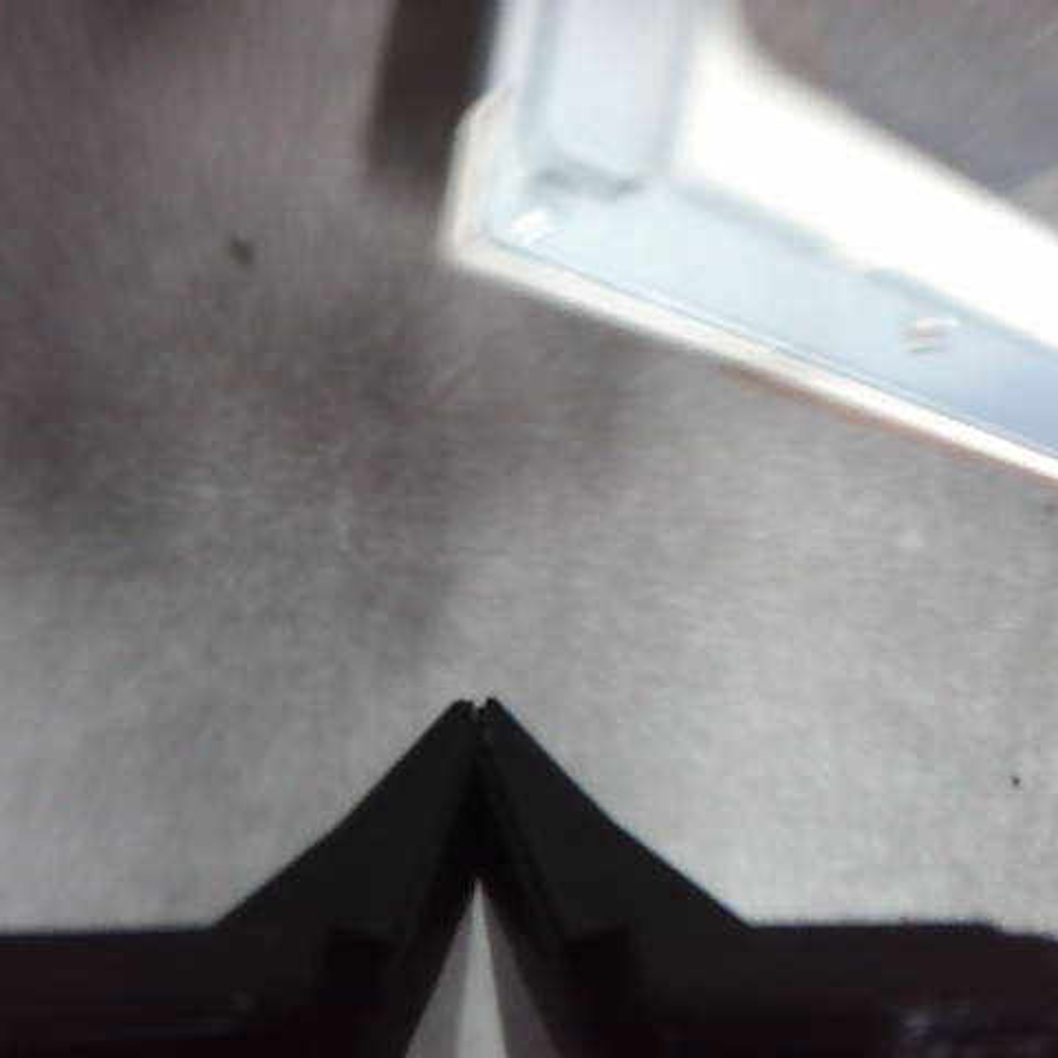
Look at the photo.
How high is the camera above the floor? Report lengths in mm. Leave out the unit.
149

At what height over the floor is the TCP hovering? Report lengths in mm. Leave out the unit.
46

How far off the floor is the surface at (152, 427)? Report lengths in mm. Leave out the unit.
0

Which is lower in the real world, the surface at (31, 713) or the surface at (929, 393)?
surface at (31, 713)

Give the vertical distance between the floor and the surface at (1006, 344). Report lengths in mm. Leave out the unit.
45

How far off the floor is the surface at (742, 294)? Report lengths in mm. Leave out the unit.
38

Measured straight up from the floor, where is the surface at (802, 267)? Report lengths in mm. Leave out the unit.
41

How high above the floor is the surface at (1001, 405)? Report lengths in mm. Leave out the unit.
44

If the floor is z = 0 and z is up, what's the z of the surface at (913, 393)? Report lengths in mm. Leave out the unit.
40

